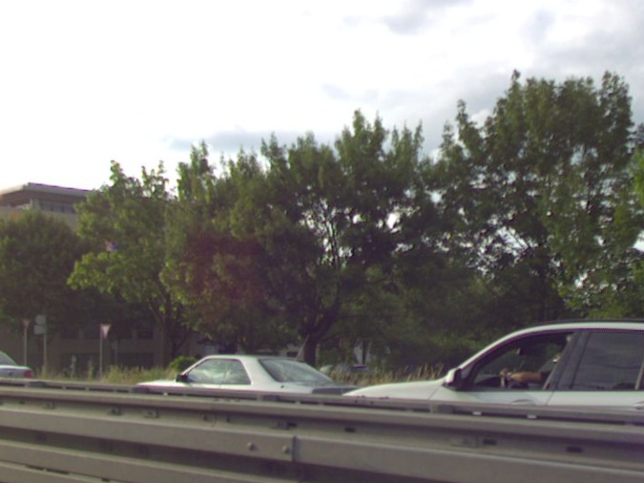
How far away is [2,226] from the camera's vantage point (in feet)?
244

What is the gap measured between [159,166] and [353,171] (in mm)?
15765

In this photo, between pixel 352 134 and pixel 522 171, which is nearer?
pixel 522 171

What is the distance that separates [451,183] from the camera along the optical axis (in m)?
36.9

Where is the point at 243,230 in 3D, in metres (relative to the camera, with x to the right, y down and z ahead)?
(-2.80, -0.37, 33.87)

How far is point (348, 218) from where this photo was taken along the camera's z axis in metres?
36.5

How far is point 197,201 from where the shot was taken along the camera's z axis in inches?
1527

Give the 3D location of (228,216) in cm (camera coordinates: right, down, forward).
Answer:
(-354, -92, 3611)

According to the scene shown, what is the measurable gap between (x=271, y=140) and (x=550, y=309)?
1219cm

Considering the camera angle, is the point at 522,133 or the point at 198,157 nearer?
the point at 522,133

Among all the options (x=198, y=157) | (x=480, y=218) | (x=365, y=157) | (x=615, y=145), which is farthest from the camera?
(x=198, y=157)

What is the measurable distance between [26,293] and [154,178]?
26502mm

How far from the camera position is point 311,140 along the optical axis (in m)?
35.4

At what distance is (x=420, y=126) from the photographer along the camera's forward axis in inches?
1566

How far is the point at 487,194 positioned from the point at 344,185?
5338 millimetres

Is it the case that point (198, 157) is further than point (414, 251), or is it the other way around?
point (198, 157)

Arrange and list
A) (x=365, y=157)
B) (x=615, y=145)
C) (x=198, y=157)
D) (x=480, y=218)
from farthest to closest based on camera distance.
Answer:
1. (x=198, y=157)
2. (x=365, y=157)
3. (x=615, y=145)
4. (x=480, y=218)

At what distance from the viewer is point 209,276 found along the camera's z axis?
38040 mm

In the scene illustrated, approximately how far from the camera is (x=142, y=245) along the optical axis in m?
49.4

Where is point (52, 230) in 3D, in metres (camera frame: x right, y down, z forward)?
(-21.55, -0.80, 76.37)

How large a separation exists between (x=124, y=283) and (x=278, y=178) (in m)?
15.6

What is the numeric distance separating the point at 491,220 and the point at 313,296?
7460mm

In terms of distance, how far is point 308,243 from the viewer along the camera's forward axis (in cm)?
3321
